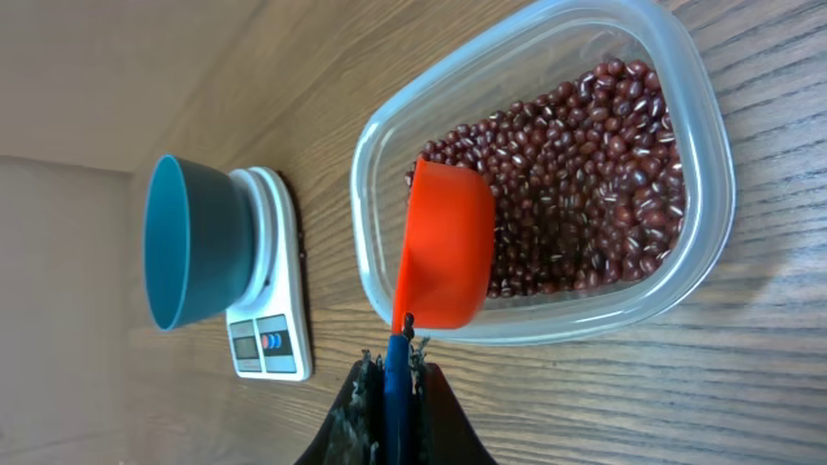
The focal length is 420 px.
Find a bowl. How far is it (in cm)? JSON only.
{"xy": [561, 36], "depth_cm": 15.4}
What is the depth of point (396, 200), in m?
0.234
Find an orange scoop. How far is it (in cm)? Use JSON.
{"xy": [449, 227], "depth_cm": 14.1}
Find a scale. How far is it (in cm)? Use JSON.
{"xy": [265, 315], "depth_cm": 41.6}
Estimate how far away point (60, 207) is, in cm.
94.6
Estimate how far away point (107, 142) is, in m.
0.845
